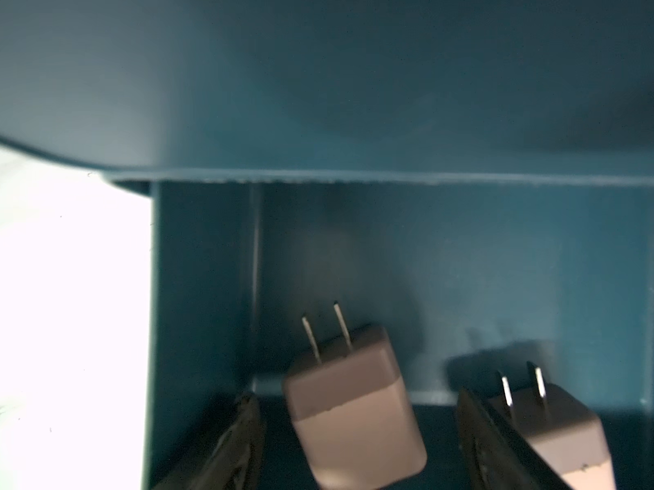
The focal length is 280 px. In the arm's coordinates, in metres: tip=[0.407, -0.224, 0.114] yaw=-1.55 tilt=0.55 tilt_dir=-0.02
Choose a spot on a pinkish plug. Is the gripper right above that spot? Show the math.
Pinkish plug: at (352, 416)
Where the gripper would land: (351, 400)
Gap right in the image ≈ 0.000 m
Gap up in the image ≈ -0.005 m
Image right, in the arm's axes = (cos(yaw), sin(yaw)) = (cos(-1.55), sin(-1.55)) = (0.021, -1.000)
Image up, in the arm's axes = (-sin(yaw), cos(yaw)) = (1.000, 0.021)
Move = gap right * image right + gap up * image up = 0.000 * (0.021, -1.000) + (-0.005) * (1.000, 0.021) = (-0.005, 0.000) m
Target = tip + move = (0.407, -0.224) + (-0.005, 0.000) = (0.402, -0.224) m
Distance to move = sqrt((-0.005)^2 + 0.000^2) = 0.005 m
Lined up (within 0.02 m)? 0.005 < 0.02, so yes
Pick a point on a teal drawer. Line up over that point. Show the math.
Teal drawer: at (458, 275)
Where the gripper would land: (351, 400)
Gap right in the image ≈ 0.048 m
Gap up in the image ≈ 0.040 m
Image right, in the arm's axes = (cos(yaw), sin(yaw)) = (cos(-1.55), sin(-1.55)) = (0.021, -1.000)
Image up, in the arm's axes = (-sin(yaw), cos(yaw)) = (1.000, 0.021)
Move = gap right * image right + gap up * image up = 0.048 * (0.021, -1.000) + 0.040 * (1.000, 0.021) = (0.041, -0.047) m
Target = tip + move = (0.407, -0.224) + (0.041, -0.047) = (0.448, -0.271) m
Distance to move = sqrt(0.041^2 + (-0.047)^2) = 0.062 m
Lined up to begin with (within 0.02 m)? 0.062 >= 0.02, so no
